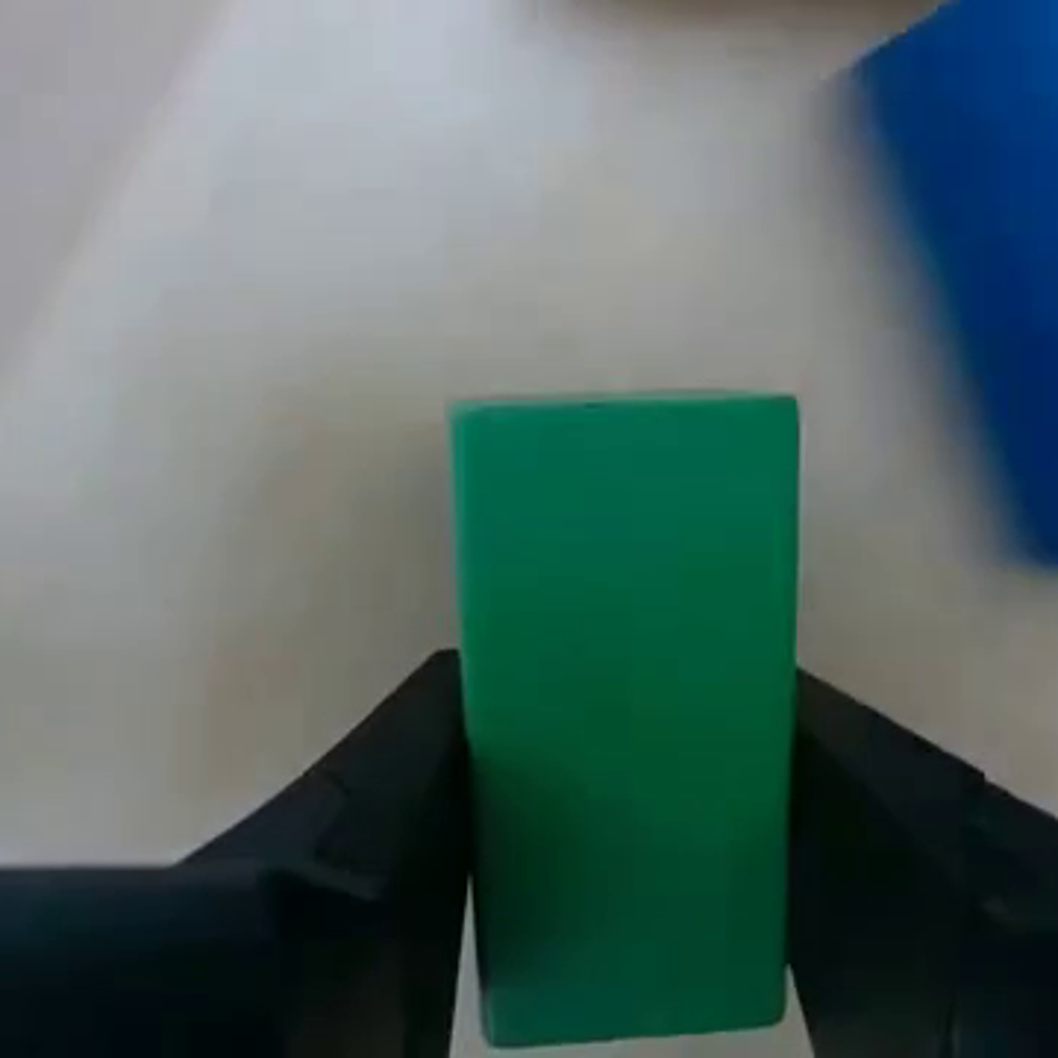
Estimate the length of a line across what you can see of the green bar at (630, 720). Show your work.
True size ≈ 2.9 cm
Edge pixels: (465, 720), (794, 720)
Size in the image = 794 - 465 = 329 px
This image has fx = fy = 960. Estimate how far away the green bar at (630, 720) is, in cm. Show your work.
Depth = focal length * true size / size in the image = 960 * 2.9 / 329 = 8.5 cm
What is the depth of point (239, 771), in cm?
11.5
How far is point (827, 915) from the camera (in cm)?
8.0
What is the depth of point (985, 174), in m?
0.11
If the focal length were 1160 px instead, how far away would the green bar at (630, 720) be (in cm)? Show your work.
Depth = focal length * true size / size in the image = 1160 * 2.9 / 329 = 10.2 cm
